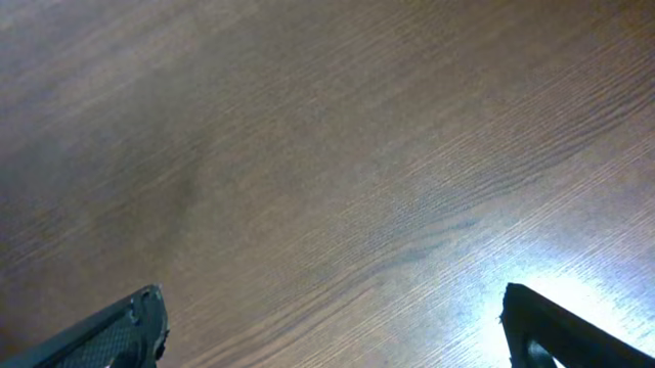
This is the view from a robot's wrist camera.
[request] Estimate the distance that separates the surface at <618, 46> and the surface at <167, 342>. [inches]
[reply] approximately 19.2 inches
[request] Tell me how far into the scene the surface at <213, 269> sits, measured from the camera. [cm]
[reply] approximately 28.1 centimeters
